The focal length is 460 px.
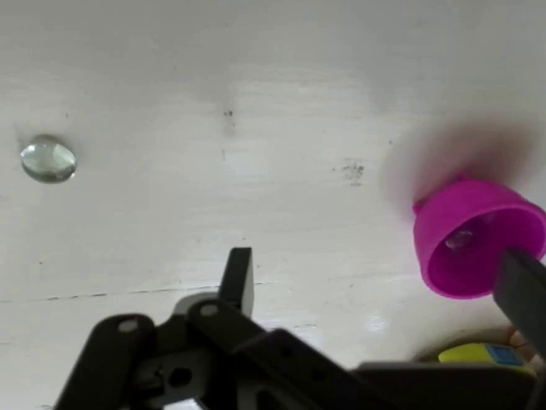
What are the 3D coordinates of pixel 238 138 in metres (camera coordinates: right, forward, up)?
(-0.014, 0.187, 0.027)

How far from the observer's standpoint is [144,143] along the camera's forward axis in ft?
0.600

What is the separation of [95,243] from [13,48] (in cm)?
9.0

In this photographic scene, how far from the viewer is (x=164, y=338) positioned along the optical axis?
0.112m

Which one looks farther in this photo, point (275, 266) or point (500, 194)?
point (275, 266)

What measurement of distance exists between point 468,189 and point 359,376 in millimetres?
137

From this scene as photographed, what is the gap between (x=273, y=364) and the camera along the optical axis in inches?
3.45

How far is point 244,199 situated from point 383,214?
70 millimetres

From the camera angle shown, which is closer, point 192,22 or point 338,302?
point 192,22

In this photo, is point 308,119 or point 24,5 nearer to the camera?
point 24,5

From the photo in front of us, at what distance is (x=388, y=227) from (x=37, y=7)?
17.3cm

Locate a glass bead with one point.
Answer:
(459, 240)

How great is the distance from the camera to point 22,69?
16.0cm

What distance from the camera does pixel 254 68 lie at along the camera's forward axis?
0.555 ft

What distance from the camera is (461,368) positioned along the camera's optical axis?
9.5 centimetres

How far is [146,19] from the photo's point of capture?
15.4cm

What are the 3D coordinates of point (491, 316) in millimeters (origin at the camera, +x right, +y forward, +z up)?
(141, 288, -72)

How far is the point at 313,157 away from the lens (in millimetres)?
197
